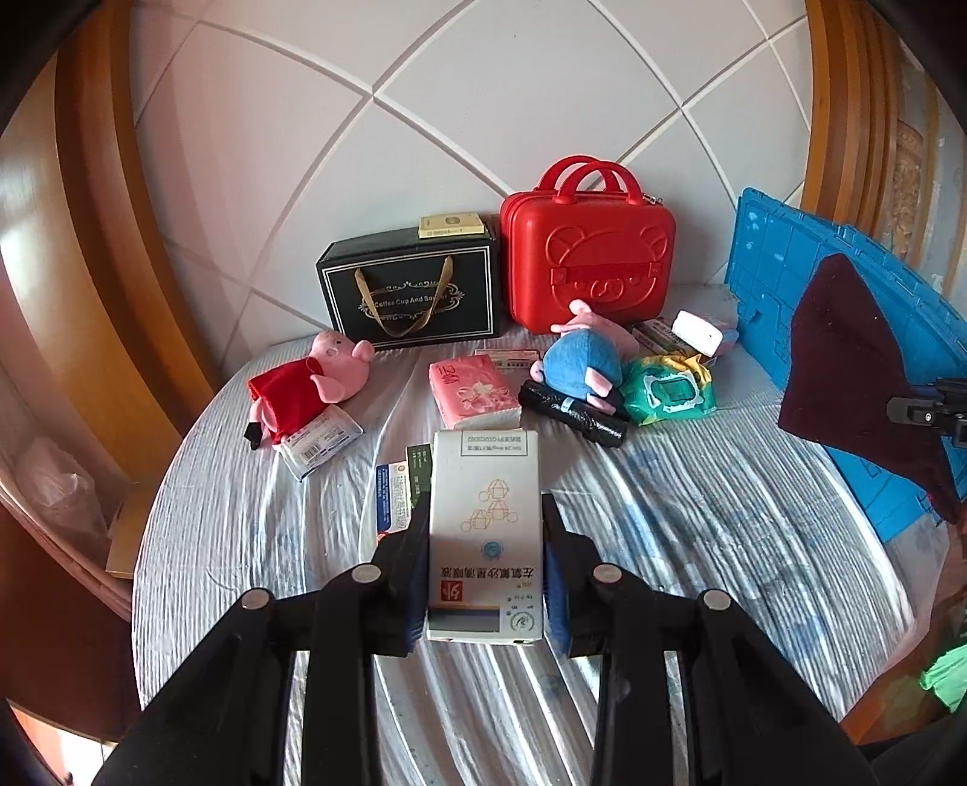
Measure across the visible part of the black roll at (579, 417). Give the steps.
Actual span ≈ 15.0 cm
Edge pixels: (519, 390), (625, 438)
Span in the image = √((625 - 519)² + (438 - 390)²) = 116 px
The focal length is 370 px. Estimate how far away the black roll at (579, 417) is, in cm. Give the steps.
Distance = focal length · actual span / span in the image = 370 · 15.0 / 116 = 47.8 cm
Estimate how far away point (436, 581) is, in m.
0.09
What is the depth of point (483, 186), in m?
0.57
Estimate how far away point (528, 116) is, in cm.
48.9
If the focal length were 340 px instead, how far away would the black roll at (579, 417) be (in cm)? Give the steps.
Distance = focal length · actual span / span in the image = 340 · 15.0 / 116 = 44.0 cm
